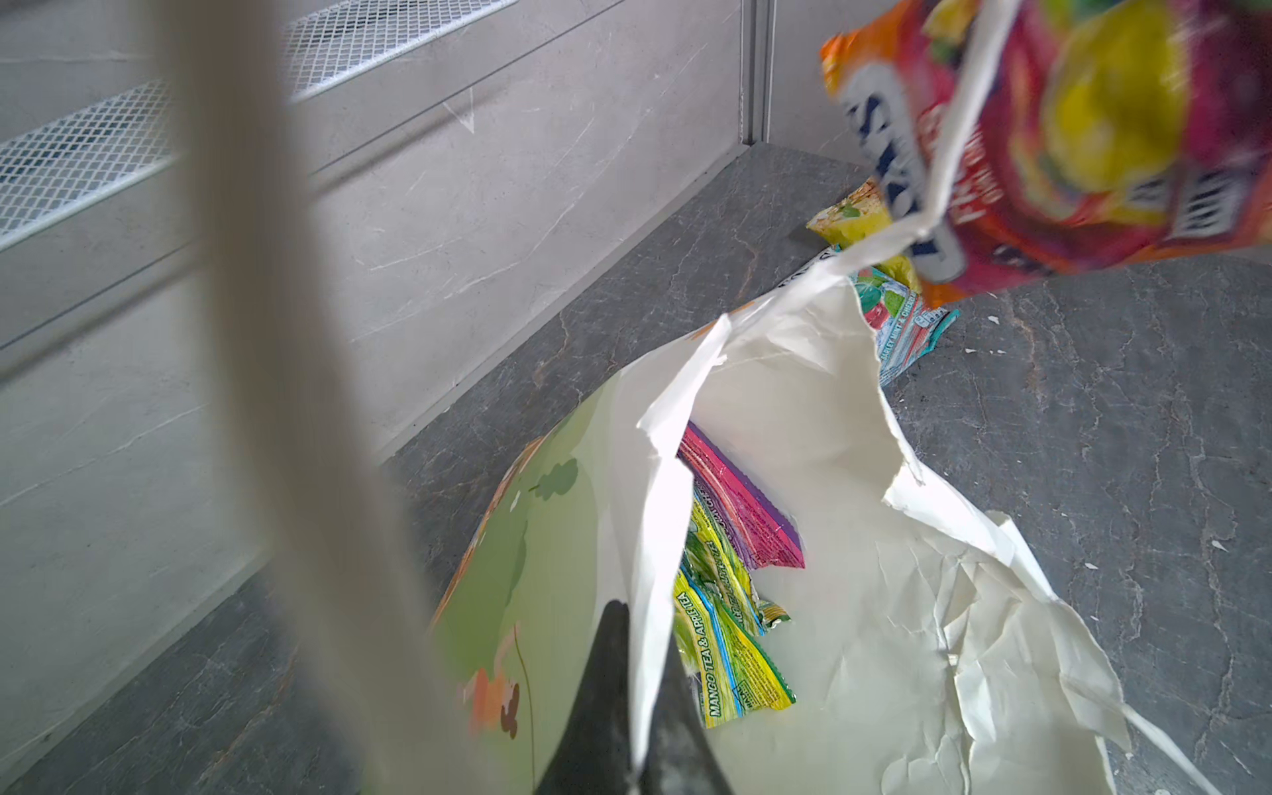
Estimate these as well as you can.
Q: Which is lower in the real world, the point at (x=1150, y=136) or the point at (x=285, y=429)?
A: It's the point at (x=285, y=429).
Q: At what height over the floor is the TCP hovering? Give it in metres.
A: The drop is 0.248 meters.
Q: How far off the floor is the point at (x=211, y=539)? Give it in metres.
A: It's 0.030 meters up.
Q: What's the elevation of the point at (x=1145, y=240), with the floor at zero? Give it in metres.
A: It's 0.239 meters up.
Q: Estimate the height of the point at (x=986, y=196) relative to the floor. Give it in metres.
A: It's 0.240 meters up.
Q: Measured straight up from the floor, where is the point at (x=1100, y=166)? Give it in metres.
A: It's 0.257 meters up.
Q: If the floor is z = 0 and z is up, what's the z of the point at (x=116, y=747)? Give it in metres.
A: It's 0.000 meters up.
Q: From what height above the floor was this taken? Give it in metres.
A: The camera is at 0.352 meters.
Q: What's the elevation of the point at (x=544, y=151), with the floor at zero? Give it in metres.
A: Its height is 0.141 meters.
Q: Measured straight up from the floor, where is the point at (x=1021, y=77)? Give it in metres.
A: It's 0.274 meters up.
